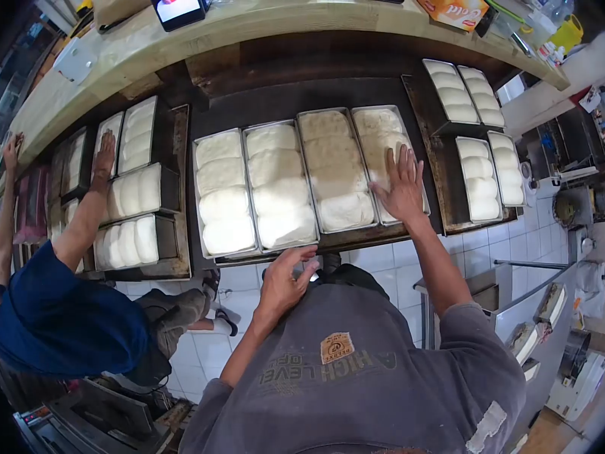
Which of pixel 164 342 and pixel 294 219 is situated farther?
pixel 164 342

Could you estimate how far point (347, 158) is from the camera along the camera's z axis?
0.556 m

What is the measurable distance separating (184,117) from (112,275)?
0.616 metres

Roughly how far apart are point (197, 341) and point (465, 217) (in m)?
1.840

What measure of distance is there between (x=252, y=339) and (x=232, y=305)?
1176 millimetres

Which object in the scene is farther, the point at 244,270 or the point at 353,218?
the point at 244,270

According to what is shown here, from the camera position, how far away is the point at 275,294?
40.6 centimetres

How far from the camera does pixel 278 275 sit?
412 mm

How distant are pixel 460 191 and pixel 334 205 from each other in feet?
1.556

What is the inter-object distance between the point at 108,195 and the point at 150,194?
0.189 m

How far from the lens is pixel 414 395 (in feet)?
0.555

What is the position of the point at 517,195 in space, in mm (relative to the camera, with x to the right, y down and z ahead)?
(718, -105, 518)

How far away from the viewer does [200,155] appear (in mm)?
566

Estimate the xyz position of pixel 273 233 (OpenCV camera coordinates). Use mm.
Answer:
(-68, 15, 545)

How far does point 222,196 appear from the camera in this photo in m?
0.555

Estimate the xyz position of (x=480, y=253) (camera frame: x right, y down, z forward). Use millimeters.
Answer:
(1448, 219, 1473)

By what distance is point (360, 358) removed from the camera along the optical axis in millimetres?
260

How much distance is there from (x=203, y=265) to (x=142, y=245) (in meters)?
0.904

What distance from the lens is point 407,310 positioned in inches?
59.26

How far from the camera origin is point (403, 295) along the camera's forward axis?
4.911 feet
